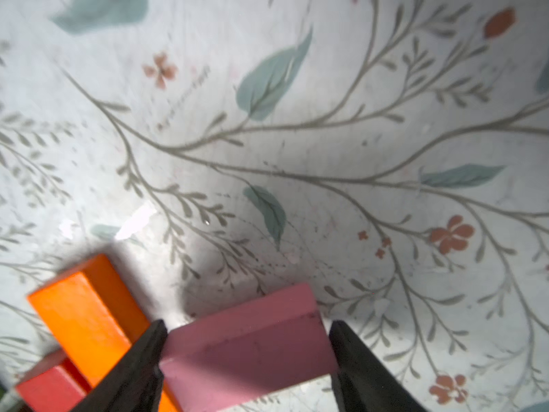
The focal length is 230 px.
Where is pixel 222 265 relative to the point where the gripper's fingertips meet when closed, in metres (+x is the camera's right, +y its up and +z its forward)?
(-0.014, 0.025, 0.002)

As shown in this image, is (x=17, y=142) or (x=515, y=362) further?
(x=515, y=362)

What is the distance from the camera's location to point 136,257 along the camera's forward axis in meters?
0.095

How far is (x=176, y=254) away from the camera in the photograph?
3.75 inches

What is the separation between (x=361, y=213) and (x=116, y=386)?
9.5cm

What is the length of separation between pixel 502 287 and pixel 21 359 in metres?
0.228

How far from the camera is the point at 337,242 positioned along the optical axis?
0.322 feet

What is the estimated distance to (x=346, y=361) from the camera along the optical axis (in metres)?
0.083

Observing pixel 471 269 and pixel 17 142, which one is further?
pixel 471 269

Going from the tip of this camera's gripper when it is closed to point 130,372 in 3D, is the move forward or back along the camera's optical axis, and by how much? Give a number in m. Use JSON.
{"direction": "back", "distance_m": 0.031}

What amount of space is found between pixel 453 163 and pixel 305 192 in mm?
55

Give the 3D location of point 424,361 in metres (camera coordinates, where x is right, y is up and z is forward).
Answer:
(0.070, -0.068, 0.117)

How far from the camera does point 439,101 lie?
86 mm

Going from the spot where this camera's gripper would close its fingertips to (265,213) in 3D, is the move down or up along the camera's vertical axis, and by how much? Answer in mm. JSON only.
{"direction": "up", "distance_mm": 47}

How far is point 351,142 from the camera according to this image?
0.288ft

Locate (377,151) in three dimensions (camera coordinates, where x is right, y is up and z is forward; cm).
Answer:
(3.7, 1.9, 8.9)

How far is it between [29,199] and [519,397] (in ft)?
0.782

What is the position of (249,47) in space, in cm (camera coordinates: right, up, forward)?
(-0.9, 5.0, 7.7)

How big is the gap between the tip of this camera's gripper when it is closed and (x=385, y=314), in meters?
0.059

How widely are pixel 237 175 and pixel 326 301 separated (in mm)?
65

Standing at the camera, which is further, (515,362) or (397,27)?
(515,362)

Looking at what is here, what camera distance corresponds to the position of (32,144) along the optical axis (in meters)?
0.080

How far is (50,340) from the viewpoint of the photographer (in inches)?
4.11

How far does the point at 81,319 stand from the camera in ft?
0.281
